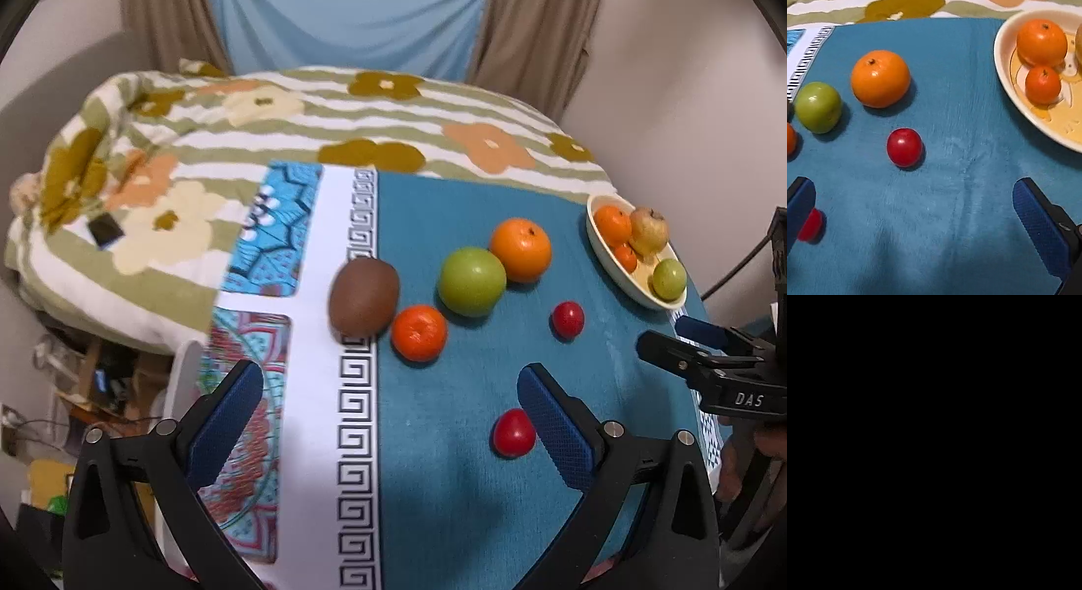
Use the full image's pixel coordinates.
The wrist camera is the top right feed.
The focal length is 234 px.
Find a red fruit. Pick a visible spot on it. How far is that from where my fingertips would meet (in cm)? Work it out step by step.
Where the fingertips would meet: at (915, 178), depth ≈ 12.9 cm
Red fruit: at (904, 147), depth ≈ 19.2 cm
Ahead = object depth - fingertip depth = 19.2 - 12.9 = 6.3 cm
Right of the fingertips ≈ -0.8 cm
Down from the fingertips ≈ -0.8 cm
Straight-line distance = sqrt(ahead^2 + right^2 + down^2) = sqrt(6.3^2 + (-0.8)^2 + (-0.8)^2) = 6.4 cm
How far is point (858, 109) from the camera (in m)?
0.252
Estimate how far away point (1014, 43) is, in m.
0.240
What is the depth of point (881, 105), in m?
0.226
